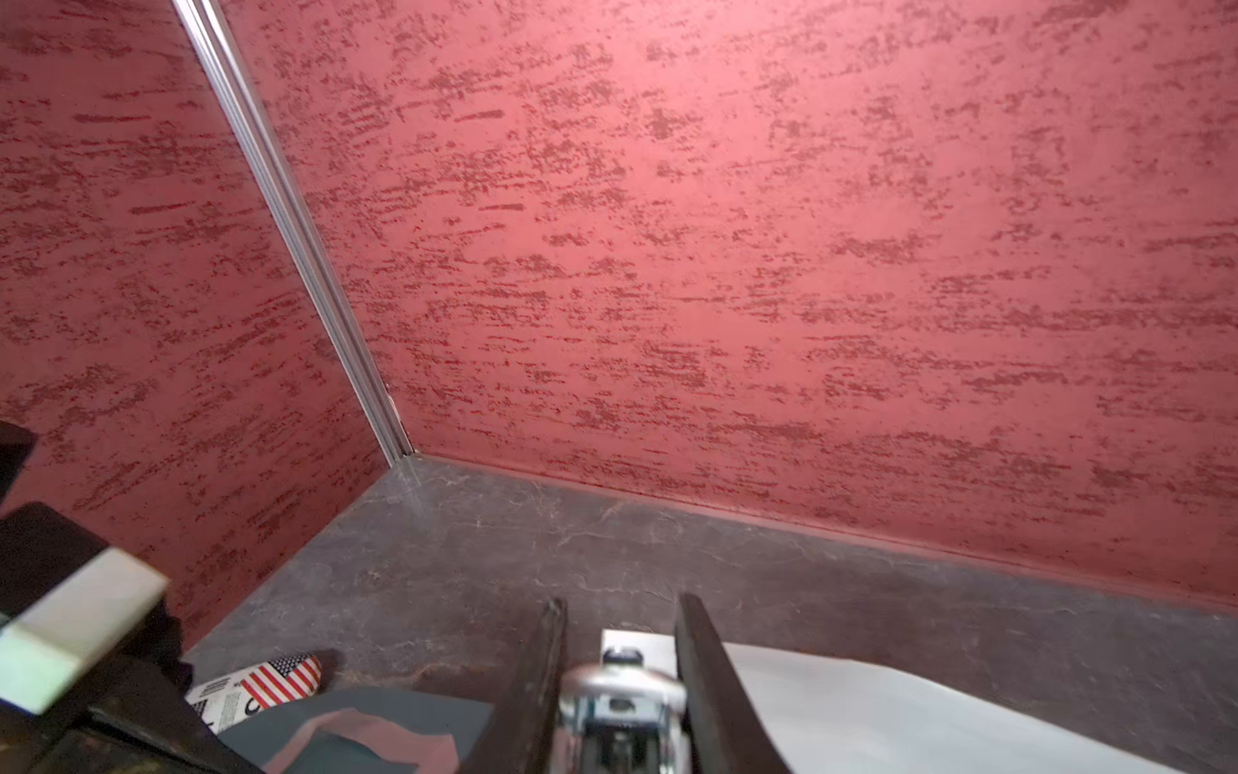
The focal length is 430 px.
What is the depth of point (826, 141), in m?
0.355
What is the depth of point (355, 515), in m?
0.681
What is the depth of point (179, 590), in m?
0.550
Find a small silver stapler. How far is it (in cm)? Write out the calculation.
Position in the image: (620, 698)
Edge pixels: (558, 711), (685, 711)
Apparent size = 685 − 558 = 127 px
True size ≈ 1.9 cm
Distance from the camera = focal length × true size ÷ apparent size = 430 × 1.9 ÷ 127 = 6.4 cm
